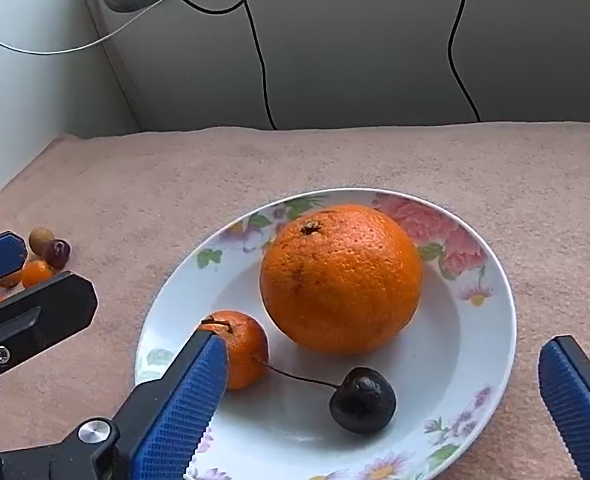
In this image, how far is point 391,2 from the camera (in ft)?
1.319

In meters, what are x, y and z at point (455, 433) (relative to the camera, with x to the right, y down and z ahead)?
(0.055, 0.071, 0.149)

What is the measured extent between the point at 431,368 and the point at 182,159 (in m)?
0.293

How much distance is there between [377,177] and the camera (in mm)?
312

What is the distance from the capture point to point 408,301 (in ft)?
0.618

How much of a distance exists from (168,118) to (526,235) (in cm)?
54.4

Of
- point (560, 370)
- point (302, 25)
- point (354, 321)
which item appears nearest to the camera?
point (560, 370)

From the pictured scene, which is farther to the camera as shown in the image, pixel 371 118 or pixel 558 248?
pixel 371 118

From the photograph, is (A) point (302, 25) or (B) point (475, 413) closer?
(B) point (475, 413)

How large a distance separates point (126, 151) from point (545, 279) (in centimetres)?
40.7

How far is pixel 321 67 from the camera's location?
48.1 centimetres

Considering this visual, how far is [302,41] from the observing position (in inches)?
18.46

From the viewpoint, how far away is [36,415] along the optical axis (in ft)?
0.797

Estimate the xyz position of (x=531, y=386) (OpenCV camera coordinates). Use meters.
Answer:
(0.101, 0.066, 0.176)

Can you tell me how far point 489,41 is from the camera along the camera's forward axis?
1.277 ft

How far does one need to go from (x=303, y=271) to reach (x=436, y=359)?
70 mm

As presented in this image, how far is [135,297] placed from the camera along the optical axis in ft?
0.974

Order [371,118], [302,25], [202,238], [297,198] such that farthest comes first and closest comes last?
[371,118], [302,25], [202,238], [297,198]

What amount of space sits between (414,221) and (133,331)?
183 millimetres

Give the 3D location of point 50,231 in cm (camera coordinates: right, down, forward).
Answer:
(-22.1, -0.5, 37.2)

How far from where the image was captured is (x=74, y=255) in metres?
0.354

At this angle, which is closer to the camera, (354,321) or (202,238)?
(354,321)

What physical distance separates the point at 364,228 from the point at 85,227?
283mm
